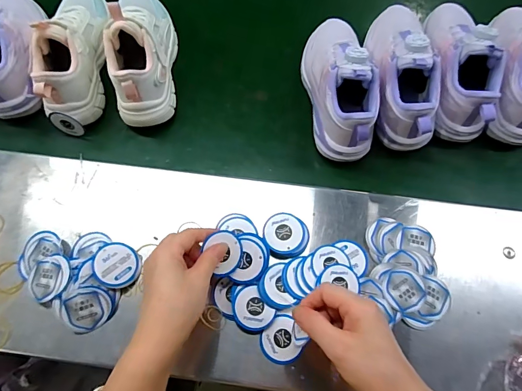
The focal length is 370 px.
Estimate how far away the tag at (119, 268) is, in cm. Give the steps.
Opposite edges: (92, 265), (141, 265)
True size across the line of sight ≈ 5.7 cm
Size in pixels = 141 − 92 = 49 px
Depth = focal length × true size / size in pixels = 370 × 5.7 / 49 = 43.0 cm
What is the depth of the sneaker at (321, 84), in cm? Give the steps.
Opposite edges: (327, 19), (356, 159)
True size across the line of sight ≈ 19.3 cm
Size in pixels = √((356 − 327)² + (159 − 19)²) = 143 px
Depth = focal length × true size / size in pixels = 370 × 19.3 / 143 = 49.9 cm
